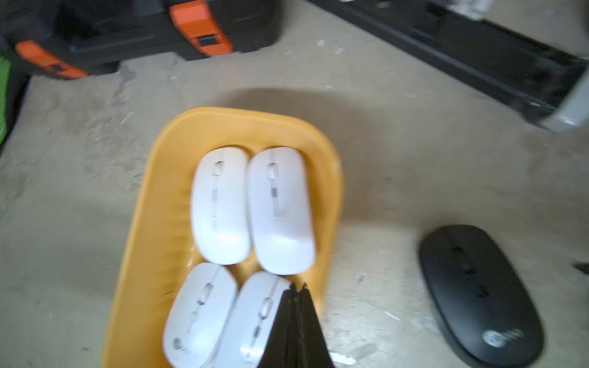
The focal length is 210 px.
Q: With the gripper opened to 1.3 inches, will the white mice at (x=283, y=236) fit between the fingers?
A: No.
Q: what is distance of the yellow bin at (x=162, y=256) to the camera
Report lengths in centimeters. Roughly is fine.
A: Approximately 20 centimeters.
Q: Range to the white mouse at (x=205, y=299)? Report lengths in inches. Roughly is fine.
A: Approximately 8 inches.
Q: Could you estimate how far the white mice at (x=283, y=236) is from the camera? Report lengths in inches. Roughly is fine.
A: Approximately 7 inches.
